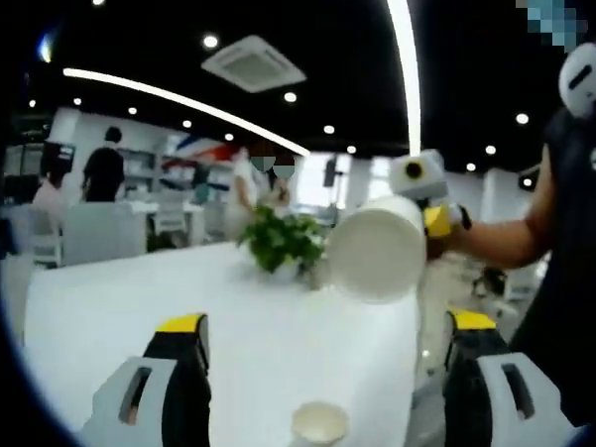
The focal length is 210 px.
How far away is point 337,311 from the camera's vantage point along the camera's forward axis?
67.3cm

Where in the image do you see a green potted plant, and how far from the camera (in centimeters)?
(283, 240), 76.7 centimeters

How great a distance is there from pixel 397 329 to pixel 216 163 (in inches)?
242.80

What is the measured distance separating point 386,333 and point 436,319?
190.8 cm

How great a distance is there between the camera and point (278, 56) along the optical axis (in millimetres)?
1639

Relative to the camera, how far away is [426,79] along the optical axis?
1.939 m

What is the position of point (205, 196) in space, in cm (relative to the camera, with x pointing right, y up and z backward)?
(-200.4, 57.5, -424.7)

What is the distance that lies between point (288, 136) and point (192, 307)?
5776 millimetres

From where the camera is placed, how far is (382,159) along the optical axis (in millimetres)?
5420

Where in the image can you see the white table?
(119, 309)

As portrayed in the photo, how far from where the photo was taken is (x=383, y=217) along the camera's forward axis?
0.121 m

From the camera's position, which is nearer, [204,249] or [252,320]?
[252,320]

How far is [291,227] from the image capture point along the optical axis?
0.832m

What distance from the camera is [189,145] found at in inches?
191.92

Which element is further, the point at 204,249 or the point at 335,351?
the point at 204,249

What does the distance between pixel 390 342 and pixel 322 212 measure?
5.665 meters

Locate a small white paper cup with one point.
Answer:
(319, 425)

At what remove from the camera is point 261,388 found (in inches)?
12.64

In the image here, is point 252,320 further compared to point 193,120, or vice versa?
point 193,120

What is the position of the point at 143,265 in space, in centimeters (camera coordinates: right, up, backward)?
(-71.7, -18.4, -76.5)
